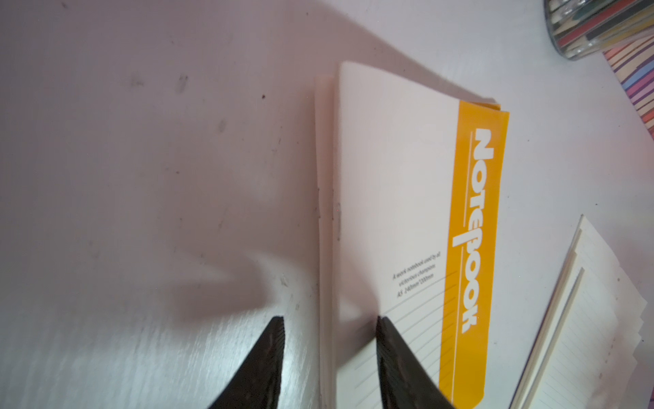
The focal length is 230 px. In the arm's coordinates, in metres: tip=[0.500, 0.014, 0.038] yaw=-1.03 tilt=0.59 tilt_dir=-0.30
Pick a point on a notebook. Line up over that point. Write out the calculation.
Notebook: at (409, 147)
Spot straight below the gripper: (309, 305)
Error right in the picture ~ 0.042 m
Error up in the picture ~ 0.073 m
Picture right, in the arm's axes = (cos(yaw), sin(yaw)) = (cos(-1.03), sin(-1.03)) = (0.515, -0.857)
Picture up, in the arm's axes = (-sin(yaw), cos(yaw)) = (0.857, 0.515)
Move = error right * picture right + error up * picture up = 0.042 * (0.515, -0.857) + 0.073 * (0.857, 0.515) = (0.084, 0.002) m
Goal = tip + move = (0.500, 0.014) + (0.084, 0.002) = (0.584, 0.016) m
Distance to move = sqrt(0.084**2 + 0.002**2) = 0.084 m
Lined up before the move (within 0.02 m)? 0.084 >= 0.02, so no
